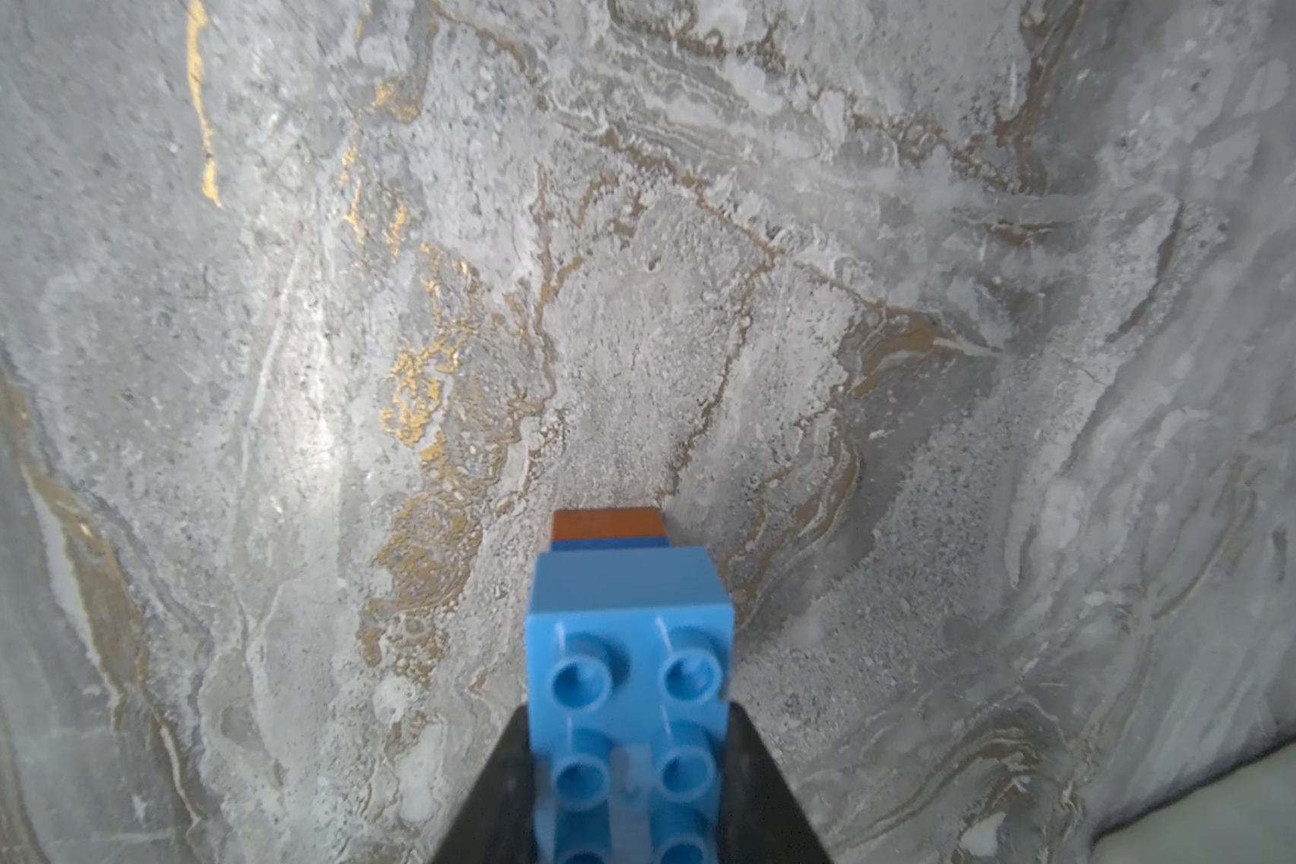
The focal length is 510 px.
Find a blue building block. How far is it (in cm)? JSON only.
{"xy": [627, 623], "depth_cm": 7.8}
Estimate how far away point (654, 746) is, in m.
0.081
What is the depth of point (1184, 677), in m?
0.184
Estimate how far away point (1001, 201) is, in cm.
13.4
